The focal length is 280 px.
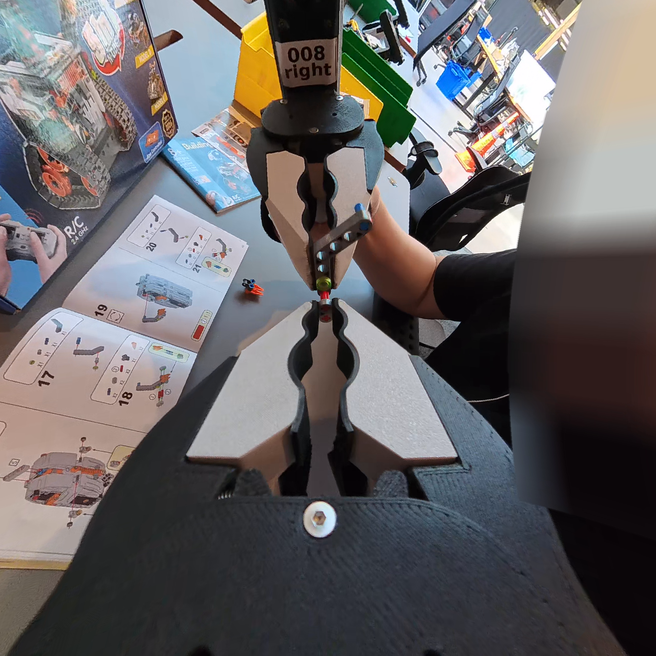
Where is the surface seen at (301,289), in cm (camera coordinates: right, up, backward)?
(-4.0, 5.8, -41.6)

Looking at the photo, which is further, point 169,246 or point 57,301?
point 169,246

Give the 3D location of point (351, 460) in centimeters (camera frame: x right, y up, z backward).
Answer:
(0.7, -3.8, -7.8)

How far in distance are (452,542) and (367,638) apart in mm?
19

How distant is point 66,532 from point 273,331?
244 mm

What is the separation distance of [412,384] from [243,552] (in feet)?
0.191

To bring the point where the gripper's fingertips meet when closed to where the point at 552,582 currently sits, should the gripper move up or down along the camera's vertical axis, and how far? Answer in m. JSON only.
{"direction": "down", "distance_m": 0.057}

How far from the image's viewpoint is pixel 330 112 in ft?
0.631

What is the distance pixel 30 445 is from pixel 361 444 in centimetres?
27.5

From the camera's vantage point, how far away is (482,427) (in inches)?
2.80

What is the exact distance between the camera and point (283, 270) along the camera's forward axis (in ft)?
1.354

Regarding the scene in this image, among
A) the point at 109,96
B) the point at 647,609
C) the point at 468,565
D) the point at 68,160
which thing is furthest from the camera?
the point at 109,96

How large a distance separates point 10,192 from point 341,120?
0.242 m

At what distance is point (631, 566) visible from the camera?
193mm

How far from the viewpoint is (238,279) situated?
36.7cm

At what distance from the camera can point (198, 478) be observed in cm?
6.1

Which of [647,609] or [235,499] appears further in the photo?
[647,609]

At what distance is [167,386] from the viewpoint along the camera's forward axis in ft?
0.844

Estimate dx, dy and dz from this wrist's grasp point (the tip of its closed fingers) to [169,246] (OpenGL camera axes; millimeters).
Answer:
(-190, 84, -179)

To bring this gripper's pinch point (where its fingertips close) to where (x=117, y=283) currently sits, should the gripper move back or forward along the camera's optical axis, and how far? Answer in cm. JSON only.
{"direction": "forward", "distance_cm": 12.7}

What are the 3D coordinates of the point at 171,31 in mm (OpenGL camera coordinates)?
(-285, 538, -500)

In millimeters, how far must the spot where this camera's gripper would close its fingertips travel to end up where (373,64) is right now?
1027

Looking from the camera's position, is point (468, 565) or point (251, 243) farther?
point (251, 243)

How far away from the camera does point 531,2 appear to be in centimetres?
428.9

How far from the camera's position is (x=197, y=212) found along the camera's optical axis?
0.376 metres

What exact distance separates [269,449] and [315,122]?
208 millimetres

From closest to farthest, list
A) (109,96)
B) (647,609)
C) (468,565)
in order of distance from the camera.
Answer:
(468,565) → (647,609) → (109,96)
